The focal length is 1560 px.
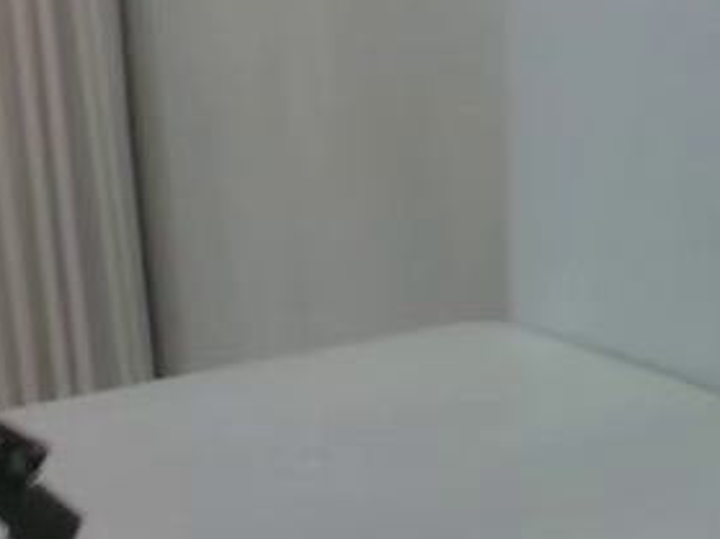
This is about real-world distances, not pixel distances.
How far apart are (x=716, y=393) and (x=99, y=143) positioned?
4.023 feet

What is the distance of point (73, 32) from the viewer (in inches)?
70.71

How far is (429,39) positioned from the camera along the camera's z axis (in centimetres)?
124.4

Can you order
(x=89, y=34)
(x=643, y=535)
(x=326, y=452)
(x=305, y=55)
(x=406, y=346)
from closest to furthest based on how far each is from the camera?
(x=643, y=535), (x=326, y=452), (x=406, y=346), (x=305, y=55), (x=89, y=34)

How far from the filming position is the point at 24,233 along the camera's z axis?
5.813 ft

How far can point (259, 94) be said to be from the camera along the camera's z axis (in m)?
1.564

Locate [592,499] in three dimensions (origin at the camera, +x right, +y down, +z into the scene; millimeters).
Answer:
(89, 88, 596)

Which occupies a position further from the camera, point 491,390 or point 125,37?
point 125,37

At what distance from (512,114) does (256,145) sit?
760mm

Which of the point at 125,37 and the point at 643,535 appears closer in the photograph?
the point at 643,535

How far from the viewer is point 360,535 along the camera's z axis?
1.896 ft

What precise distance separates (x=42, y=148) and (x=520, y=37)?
1047 mm

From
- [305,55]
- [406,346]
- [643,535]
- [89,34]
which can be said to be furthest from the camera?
[89,34]

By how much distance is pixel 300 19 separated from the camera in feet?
4.762

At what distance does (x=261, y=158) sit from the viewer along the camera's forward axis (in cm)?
158.2

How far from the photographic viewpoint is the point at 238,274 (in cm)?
168.6

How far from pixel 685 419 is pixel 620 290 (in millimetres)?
110

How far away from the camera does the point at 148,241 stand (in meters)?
1.928

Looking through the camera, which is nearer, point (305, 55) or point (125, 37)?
point (305, 55)

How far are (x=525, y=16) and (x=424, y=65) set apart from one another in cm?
42.4

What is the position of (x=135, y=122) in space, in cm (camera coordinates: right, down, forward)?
(-27.4, -18.0, 191.0)

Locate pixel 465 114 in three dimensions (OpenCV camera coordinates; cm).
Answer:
(8.2, -12.0, 120.7)

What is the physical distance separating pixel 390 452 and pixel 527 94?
25.4 cm
